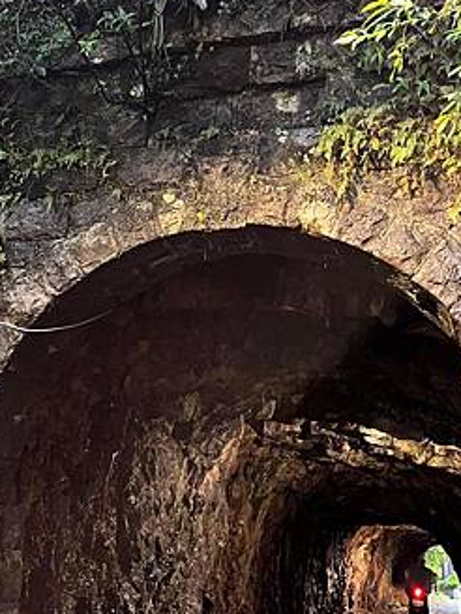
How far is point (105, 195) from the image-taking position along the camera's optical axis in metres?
5.43

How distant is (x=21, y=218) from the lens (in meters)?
5.53

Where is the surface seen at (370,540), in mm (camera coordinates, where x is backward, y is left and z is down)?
(-22009, -3132, 5242)

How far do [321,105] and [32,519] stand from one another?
3.14 m

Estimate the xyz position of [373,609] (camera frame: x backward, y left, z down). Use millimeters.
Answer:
(-24383, -3559, 7525)

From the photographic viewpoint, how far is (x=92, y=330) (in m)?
5.94

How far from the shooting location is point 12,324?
533 cm

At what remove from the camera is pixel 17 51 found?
18.1 ft

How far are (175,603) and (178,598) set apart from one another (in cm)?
10

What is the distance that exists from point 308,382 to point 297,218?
139 inches

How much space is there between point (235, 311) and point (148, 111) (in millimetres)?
2148

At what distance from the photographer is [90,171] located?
5499mm

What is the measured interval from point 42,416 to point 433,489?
8.85 meters

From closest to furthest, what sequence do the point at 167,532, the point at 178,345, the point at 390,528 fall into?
the point at 178,345
the point at 167,532
the point at 390,528

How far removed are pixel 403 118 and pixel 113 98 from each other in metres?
1.66

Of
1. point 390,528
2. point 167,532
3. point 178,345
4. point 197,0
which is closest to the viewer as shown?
point 197,0

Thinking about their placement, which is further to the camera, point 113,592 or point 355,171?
point 113,592

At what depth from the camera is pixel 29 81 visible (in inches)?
224

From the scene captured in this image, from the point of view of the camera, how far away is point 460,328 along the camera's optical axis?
490cm

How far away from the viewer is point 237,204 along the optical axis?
17.1 ft

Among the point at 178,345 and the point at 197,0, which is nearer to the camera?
the point at 197,0

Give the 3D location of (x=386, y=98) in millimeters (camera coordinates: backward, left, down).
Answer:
(-5158, -828, -1108)

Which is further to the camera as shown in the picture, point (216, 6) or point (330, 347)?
point (330, 347)
